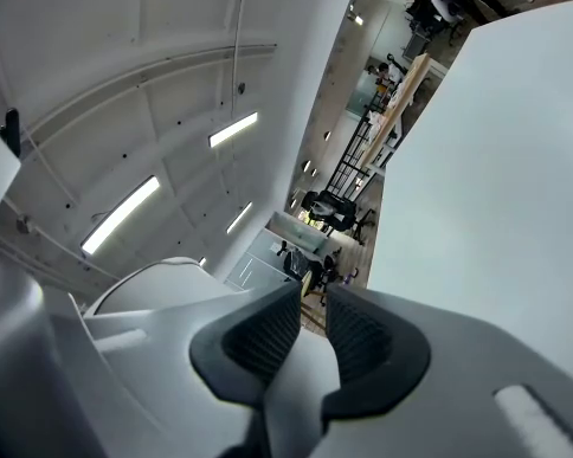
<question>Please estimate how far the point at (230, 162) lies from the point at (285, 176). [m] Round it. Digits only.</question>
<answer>1.7</answer>
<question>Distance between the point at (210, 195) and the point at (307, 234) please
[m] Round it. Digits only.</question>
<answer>2.9</answer>
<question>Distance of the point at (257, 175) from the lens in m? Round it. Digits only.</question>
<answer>5.8</answer>
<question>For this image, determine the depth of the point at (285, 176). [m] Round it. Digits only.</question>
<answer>5.4</answer>
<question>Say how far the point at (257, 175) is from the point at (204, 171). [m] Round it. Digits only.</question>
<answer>2.3</answer>
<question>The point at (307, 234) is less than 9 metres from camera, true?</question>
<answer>Yes.</answer>
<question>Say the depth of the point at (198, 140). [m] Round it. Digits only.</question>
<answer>3.0</answer>
